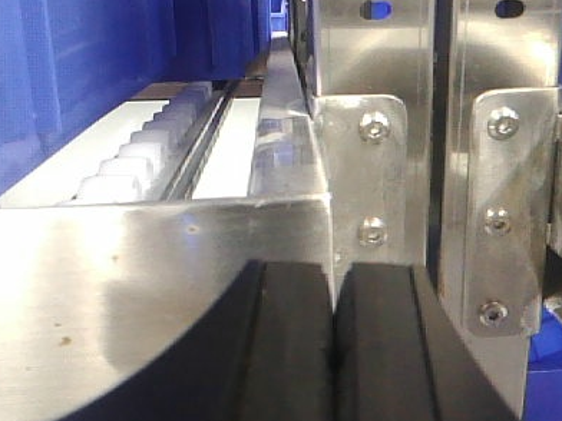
Which is the closer of the two, the steel shelf beam at x=93, y=304 or the spot at pixel x=278, y=215?
the spot at pixel x=278, y=215
Is the separation between the spot at pixel x=12, y=122 and the camera under 40 cm?
yes
Which is farther from the spot the photo was taken from, the spot at pixel x=458, y=410 or the spot at pixel x=366, y=136?
the spot at pixel x=366, y=136
Of the spot at pixel x=215, y=307 and the spot at pixel x=132, y=245, which lies nearer to the camera?
the spot at pixel x=215, y=307
